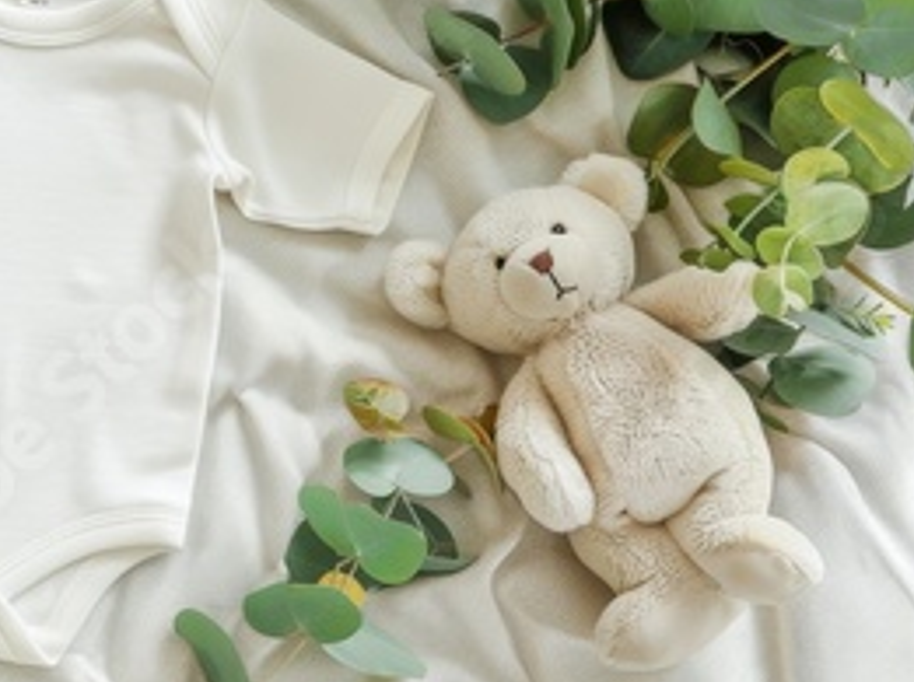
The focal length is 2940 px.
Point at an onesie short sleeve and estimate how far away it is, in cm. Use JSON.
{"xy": [309, 127], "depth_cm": 137.1}
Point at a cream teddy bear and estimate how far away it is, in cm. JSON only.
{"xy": [618, 407], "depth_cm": 127.8}
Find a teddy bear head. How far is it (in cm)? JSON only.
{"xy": [527, 260], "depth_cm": 128.0}
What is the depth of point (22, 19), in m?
1.386
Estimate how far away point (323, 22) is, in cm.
139.3
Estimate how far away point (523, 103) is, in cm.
136.1
